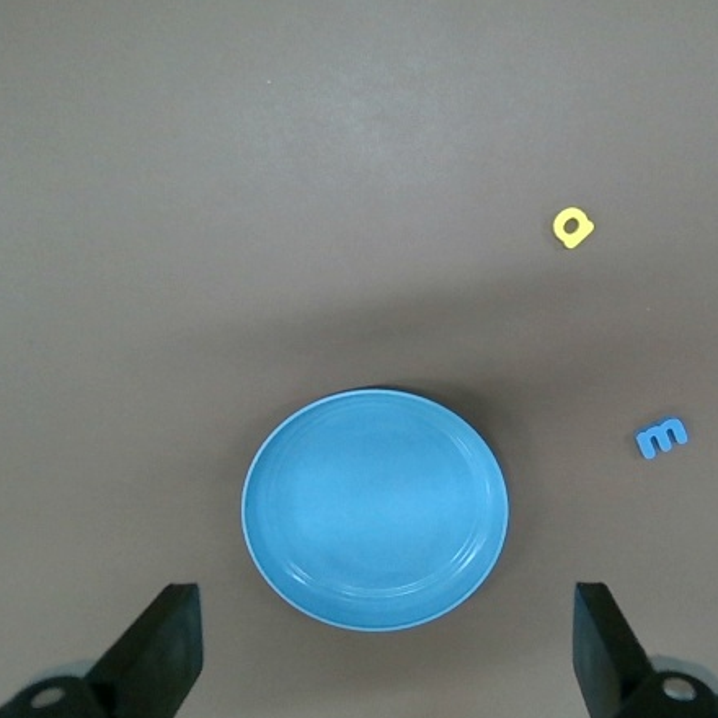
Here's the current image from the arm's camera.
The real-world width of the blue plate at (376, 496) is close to 20 cm.
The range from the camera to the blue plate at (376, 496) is 49 cm.
